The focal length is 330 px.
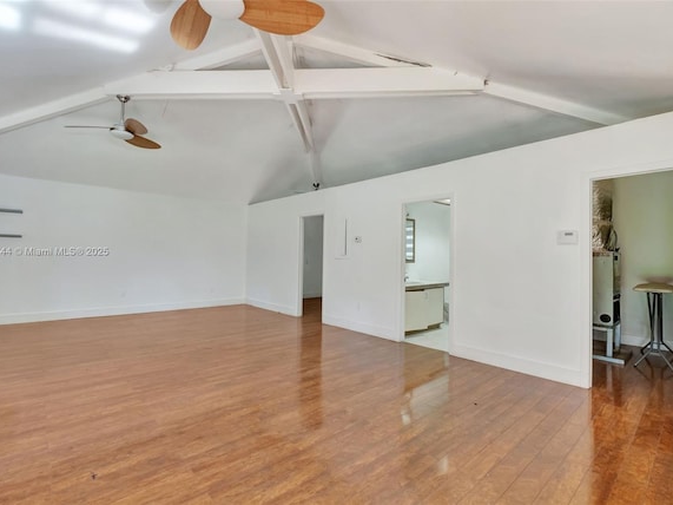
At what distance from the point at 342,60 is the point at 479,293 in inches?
127

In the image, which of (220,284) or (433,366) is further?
(220,284)

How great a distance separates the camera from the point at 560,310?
136 inches

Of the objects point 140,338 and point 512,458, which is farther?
point 140,338

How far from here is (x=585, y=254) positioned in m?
3.30

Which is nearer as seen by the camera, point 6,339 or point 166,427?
point 166,427

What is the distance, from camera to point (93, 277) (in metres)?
6.58

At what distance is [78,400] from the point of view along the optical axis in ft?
9.38

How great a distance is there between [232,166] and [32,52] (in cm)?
383

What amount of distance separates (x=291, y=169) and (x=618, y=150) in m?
5.58

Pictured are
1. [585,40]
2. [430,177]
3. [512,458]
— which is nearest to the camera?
[512,458]

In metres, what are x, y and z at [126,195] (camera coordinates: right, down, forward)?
(-4.41, -1.20, 6.96)

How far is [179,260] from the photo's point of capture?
7658mm

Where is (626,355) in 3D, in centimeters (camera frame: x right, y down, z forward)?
(378, 134, 437)

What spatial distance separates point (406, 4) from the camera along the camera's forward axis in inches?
99.3

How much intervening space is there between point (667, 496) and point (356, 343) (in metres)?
3.37

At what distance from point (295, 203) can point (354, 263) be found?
2.11m

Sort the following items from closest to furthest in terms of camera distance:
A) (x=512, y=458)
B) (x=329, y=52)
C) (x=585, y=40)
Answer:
(x=512, y=458), (x=585, y=40), (x=329, y=52)

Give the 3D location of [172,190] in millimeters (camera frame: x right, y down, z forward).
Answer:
(-3603, -1361, 7294)

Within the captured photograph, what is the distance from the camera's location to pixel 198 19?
234 centimetres

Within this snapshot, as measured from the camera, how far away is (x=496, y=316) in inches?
154

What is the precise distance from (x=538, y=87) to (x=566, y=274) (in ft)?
6.33

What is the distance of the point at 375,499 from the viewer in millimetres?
1725
